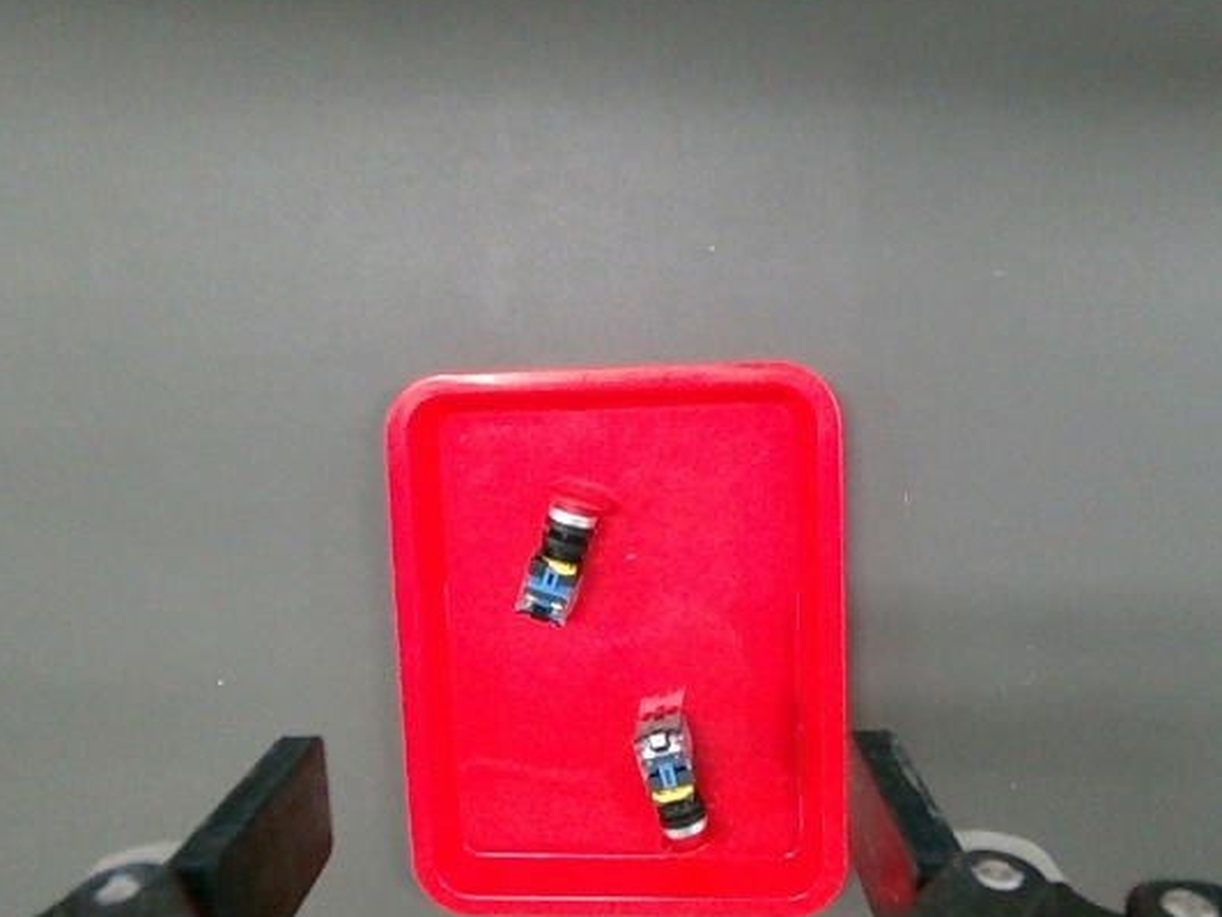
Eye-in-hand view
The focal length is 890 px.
- What would you say the width of the red tray near <710, 600> is? Use inches. Answer in a sentence.
- The real width of the red tray near <710, 600> is roughly 10.5 inches.
- How far does the red tray near <710, 600> lie from the point of view of this shot? Use inches. Answer in a sentence.
- The distance from the camera to the red tray near <710, 600> comes out to 21.4 inches.
